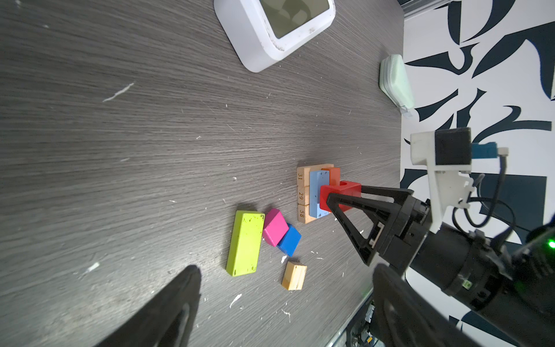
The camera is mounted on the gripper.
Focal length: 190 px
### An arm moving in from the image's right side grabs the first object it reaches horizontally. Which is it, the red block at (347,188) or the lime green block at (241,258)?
The red block

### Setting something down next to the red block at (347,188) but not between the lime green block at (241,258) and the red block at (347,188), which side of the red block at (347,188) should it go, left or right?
Right

